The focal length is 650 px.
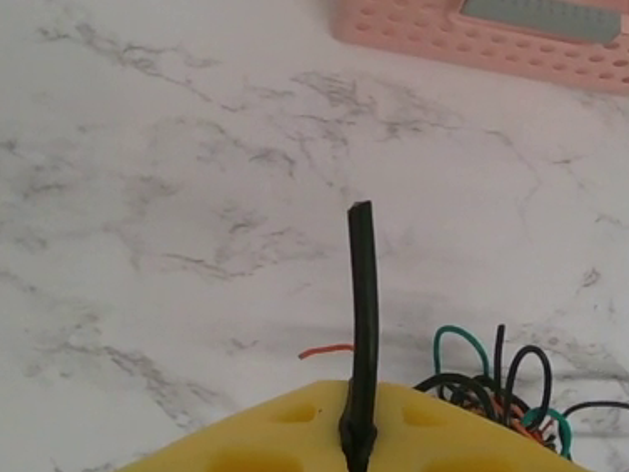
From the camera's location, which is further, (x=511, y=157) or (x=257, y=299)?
(x=511, y=157)

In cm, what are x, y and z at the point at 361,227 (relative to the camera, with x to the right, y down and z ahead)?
(0.6, -0.1, 8.8)

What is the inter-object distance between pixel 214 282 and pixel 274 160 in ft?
0.242

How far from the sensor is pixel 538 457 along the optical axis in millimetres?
70

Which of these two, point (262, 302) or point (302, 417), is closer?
point (302, 417)

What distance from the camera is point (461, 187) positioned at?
0.365m

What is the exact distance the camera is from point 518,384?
0.337 metres

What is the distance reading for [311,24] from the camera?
0.382m

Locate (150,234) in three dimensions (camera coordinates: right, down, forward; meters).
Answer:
(-0.083, -0.001, 0.337)

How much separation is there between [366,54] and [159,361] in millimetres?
207

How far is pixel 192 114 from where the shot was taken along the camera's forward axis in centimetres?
35.8

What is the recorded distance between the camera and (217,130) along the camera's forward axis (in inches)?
14.04

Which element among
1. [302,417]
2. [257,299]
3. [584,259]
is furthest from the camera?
[584,259]

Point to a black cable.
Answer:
[357, 296]

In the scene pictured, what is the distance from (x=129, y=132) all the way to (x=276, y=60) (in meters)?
0.092

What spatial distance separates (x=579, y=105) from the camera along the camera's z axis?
0.390 m

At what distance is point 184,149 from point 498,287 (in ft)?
0.607

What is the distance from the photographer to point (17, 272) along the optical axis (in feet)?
1.063
